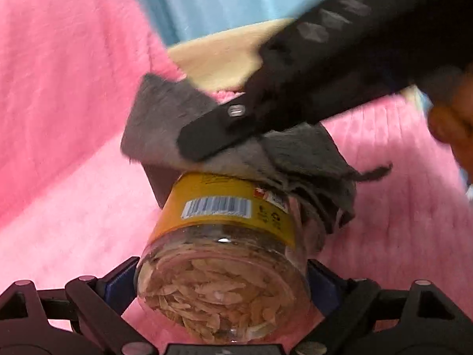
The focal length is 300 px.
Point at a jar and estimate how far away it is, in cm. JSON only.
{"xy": [221, 267], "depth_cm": 10.7}
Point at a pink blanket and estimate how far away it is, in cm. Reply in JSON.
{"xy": [27, 67], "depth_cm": 38.4}
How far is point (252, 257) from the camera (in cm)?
10.4
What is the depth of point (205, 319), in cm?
11.5
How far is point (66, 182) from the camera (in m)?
0.424
